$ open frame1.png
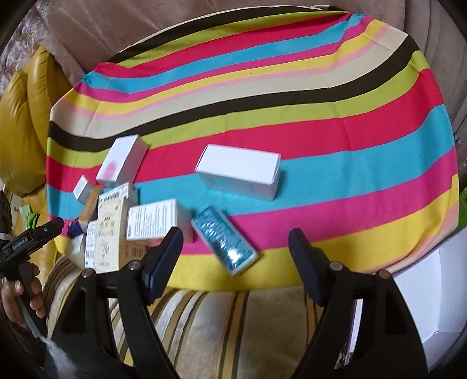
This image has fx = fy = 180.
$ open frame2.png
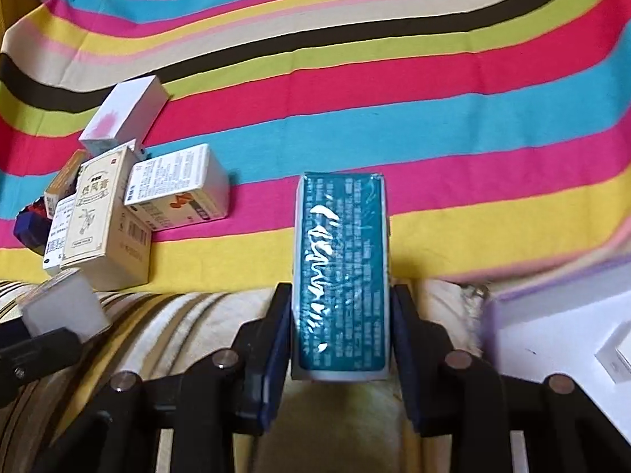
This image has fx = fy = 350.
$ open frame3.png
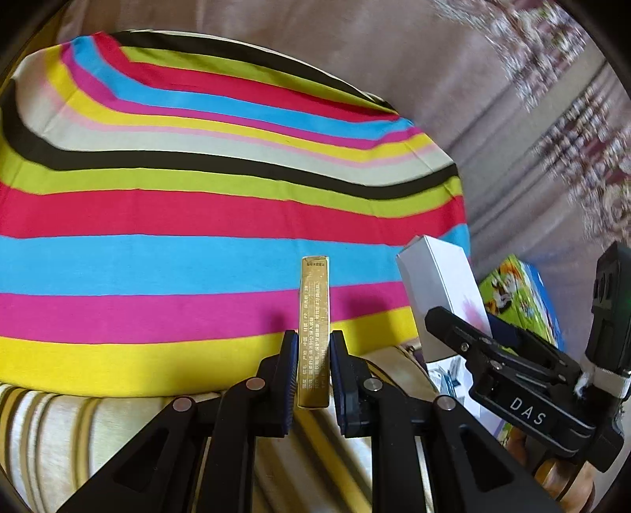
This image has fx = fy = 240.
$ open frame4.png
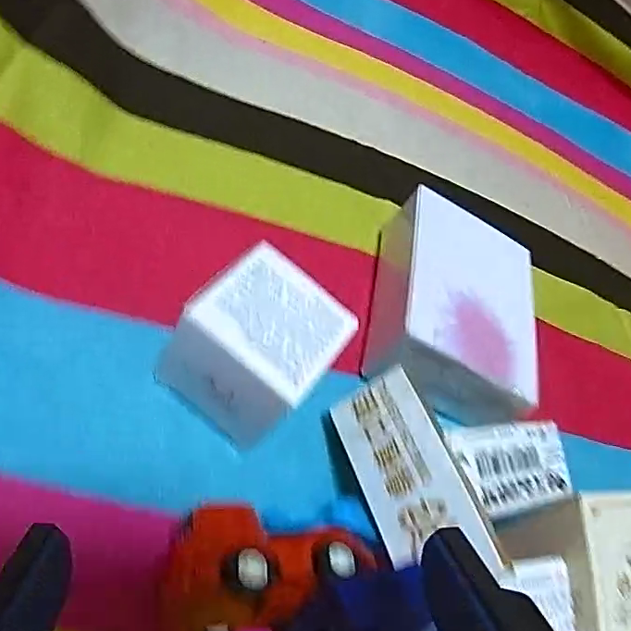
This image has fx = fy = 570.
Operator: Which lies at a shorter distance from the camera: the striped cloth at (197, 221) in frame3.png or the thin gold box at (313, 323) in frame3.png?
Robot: thin gold box
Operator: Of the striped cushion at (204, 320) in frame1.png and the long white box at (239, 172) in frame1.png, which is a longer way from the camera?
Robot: long white box
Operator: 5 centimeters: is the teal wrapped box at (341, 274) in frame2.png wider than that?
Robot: no
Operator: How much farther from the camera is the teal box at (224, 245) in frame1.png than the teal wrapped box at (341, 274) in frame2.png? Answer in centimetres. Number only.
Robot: 5.1
